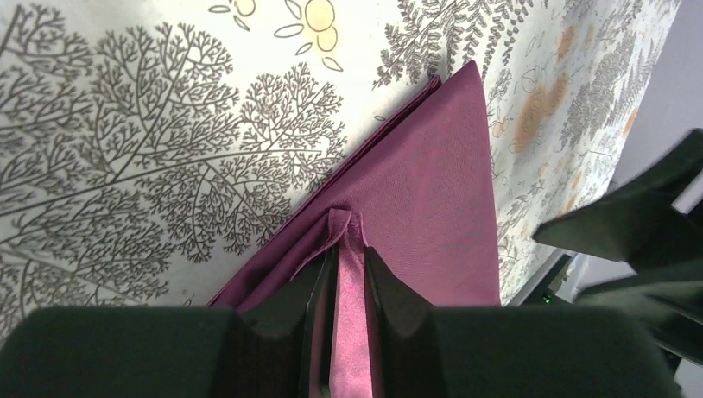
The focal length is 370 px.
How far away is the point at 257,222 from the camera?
0.408 ft

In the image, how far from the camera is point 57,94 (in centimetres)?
7.5

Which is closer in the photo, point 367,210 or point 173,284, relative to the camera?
point 173,284

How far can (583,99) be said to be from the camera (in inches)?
12.77

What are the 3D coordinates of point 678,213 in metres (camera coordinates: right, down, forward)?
(0.217, 0.010, 0.243)

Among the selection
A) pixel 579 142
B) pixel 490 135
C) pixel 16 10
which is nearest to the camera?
pixel 16 10

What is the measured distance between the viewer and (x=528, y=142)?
0.268m

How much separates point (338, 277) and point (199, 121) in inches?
2.97

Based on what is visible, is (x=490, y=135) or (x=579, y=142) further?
(x=579, y=142)

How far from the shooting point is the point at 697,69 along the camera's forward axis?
1.653 ft

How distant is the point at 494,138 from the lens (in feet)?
0.742

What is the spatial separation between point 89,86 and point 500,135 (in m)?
0.214

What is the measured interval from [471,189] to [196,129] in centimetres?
15.7

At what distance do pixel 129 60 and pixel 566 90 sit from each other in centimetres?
30.0

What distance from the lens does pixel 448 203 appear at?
0.199 metres

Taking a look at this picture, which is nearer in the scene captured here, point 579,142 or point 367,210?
point 367,210

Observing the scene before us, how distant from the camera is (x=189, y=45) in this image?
89mm

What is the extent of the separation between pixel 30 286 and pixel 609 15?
37.9cm

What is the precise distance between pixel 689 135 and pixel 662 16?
0.259 meters

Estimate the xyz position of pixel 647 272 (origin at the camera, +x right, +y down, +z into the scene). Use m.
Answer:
(0.160, 0.040, 0.197)

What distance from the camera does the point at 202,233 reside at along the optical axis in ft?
0.364

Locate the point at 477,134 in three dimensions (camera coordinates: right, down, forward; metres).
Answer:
(0.066, -0.034, 0.193)

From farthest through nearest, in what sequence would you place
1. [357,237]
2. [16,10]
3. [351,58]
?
1. [357,237]
2. [351,58]
3. [16,10]
